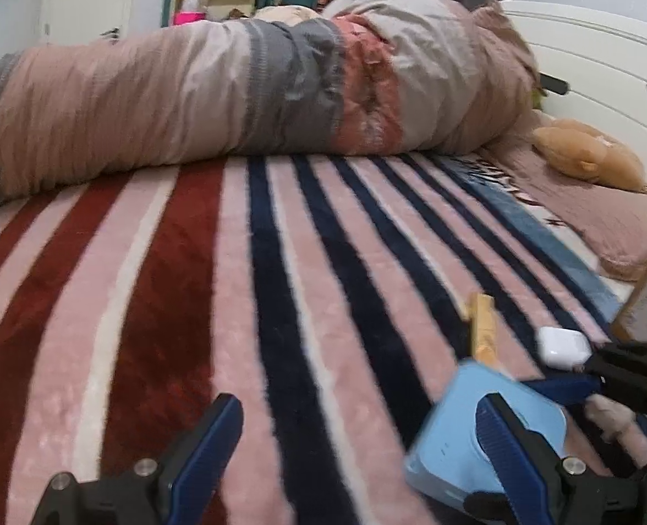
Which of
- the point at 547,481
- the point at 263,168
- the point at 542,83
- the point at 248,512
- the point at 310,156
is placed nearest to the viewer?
the point at 547,481

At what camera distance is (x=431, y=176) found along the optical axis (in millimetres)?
549

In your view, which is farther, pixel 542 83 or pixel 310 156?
pixel 542 83

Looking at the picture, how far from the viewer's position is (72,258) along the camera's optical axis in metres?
0.280

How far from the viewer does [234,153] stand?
0.520m

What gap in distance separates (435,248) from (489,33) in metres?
0.553

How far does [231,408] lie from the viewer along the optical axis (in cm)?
10.6

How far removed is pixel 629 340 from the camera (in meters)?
0.239

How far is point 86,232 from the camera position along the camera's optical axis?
12.57 inches

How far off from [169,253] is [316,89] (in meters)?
0.336

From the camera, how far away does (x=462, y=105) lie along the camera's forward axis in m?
0.528

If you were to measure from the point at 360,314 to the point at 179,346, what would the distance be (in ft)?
0.448

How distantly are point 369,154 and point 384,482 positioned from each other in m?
0.543

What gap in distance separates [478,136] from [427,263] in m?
0.457

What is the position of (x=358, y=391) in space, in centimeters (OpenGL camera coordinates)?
(2.1, -8.0, -19.9)

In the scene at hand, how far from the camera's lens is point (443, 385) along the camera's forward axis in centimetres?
20.7

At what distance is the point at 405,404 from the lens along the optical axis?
0.192 meters

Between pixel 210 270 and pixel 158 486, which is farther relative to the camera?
pixel 210 270

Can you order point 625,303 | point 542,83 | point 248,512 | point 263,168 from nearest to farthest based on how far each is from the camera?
point 248,512
point 625,303
point 263,168
point 542,83

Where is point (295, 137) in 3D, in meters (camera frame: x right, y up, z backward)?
(-0.048, 0.201, -0.517)

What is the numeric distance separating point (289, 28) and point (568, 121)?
0.663 m

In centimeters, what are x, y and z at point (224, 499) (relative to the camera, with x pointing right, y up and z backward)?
(-5.4, -11.5, -13.4)

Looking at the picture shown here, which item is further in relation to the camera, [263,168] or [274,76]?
[263,168]
